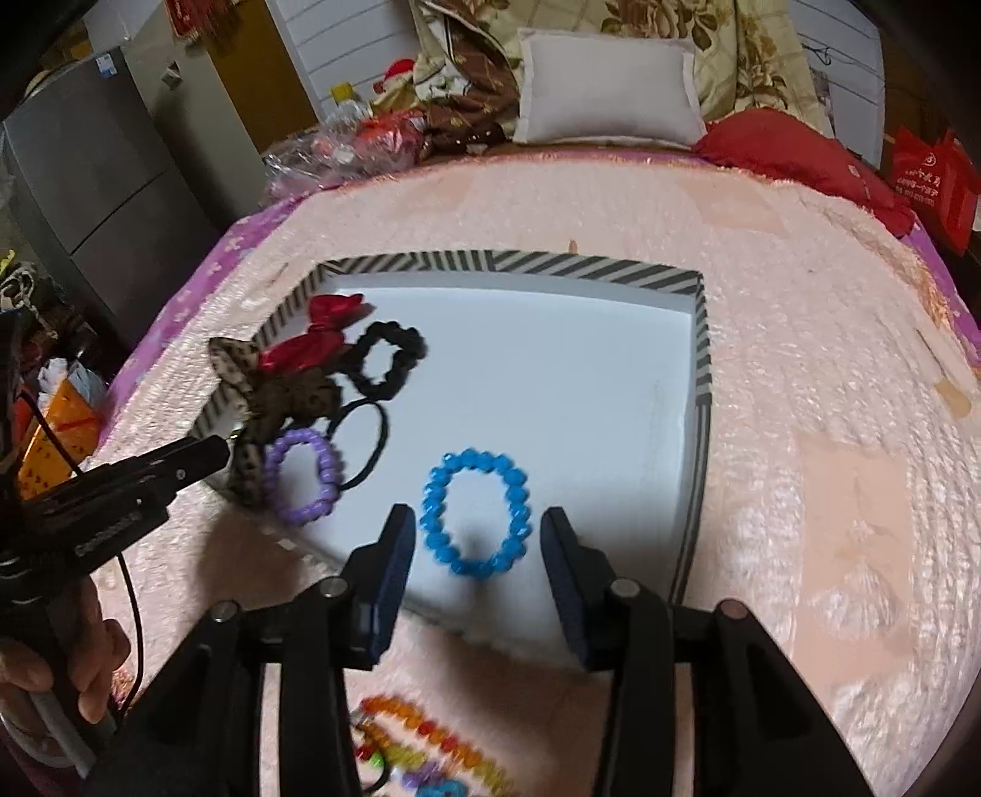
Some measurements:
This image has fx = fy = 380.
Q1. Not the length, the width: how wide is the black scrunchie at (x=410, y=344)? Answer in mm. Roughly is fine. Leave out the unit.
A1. 56

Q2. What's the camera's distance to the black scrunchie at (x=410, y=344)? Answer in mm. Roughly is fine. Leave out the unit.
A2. 248

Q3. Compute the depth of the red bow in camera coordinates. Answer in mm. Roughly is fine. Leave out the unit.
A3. 288

